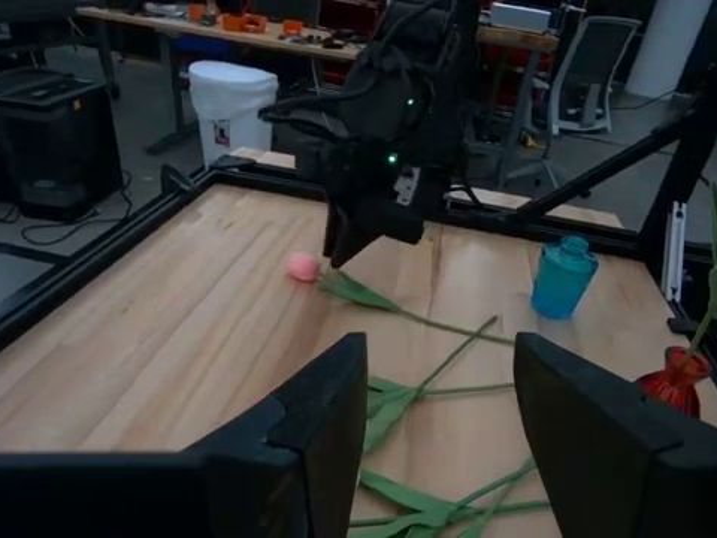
**Out of the surface at (x=8, y=111) and the blue vase located at (x=563, y=277), which one is the farther away?**
the surface at (x=8, y=111)

**Is the surface at (x=214, y=175) nearer to the point the photo was taken from than the surface at (x=411, y=66)?**
no

**Relative to the camera, is the surface at (x=2, y=38) farther off than the surface at (x=18, y=278)?**
yes

**Along the viewing direction, how far away is the surface at (x=84, y=198)? Round it.**
8 feet

